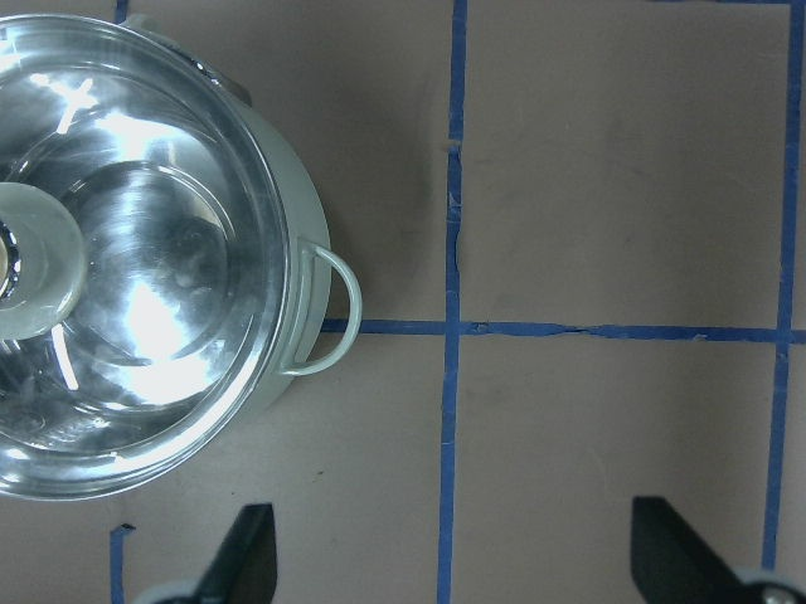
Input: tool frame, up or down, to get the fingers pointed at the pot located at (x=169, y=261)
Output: up
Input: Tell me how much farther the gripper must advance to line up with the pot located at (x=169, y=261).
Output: about 21.3 cm
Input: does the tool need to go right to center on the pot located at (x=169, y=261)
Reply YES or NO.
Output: NO
